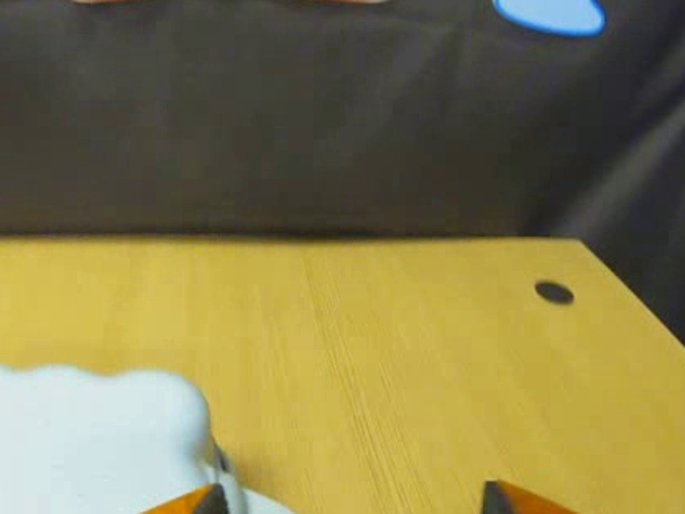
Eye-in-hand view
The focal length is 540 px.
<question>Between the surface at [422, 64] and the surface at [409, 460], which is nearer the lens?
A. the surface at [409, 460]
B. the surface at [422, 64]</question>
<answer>A</answer>
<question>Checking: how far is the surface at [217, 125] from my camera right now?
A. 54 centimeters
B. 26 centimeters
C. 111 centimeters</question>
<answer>A</answer>
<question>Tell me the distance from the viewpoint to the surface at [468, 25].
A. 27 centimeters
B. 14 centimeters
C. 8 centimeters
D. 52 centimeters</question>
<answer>D</answer>
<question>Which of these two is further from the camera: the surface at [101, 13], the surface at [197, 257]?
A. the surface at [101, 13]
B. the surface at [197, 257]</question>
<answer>B</answer>
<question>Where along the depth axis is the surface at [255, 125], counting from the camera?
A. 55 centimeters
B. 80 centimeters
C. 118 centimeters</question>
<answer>A</answer>
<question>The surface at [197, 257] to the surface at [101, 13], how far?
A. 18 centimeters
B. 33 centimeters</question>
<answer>B</answer>
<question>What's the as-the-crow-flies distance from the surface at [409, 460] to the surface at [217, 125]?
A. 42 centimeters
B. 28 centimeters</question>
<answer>A</answer>
